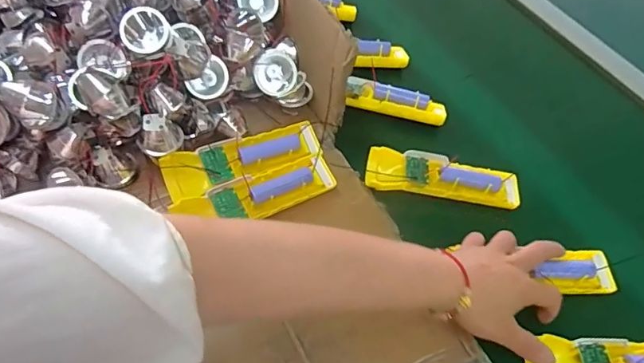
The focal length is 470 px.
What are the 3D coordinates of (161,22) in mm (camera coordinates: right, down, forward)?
(-149, -145, 448)

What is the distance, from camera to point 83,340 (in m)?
0.205

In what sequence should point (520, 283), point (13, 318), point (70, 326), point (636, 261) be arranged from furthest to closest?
point (636, 261) → point (520, 283) → point (70, 326) → point (13, 318)

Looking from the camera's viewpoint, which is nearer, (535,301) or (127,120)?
(535,301)

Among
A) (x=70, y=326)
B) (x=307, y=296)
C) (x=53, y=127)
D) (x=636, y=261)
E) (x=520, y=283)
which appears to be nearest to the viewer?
(x=70, y=326)

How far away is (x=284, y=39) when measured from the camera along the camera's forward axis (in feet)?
1.733

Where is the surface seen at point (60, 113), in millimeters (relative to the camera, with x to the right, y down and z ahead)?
(-238, -61, 433)

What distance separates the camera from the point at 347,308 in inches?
12.38

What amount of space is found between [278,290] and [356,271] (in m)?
0.057

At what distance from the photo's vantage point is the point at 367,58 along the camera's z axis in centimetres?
59.4

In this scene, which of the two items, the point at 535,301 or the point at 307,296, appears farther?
the point at 535,301

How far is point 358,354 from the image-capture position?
0.390 m

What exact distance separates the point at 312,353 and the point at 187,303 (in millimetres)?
189

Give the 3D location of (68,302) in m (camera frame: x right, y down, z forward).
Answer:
(-0.108, 0.052, 0.196)

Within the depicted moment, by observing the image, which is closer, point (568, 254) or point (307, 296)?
point (307, 296)

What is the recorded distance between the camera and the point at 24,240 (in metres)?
0.192

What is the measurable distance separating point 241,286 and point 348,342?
0.154m

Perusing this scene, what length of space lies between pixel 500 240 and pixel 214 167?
275 millimetres

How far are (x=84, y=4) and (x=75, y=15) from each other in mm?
13

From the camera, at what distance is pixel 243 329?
39.0cm

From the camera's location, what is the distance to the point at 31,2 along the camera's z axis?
0.445m

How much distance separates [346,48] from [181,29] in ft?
0.548

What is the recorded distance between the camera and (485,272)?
1.218 ft
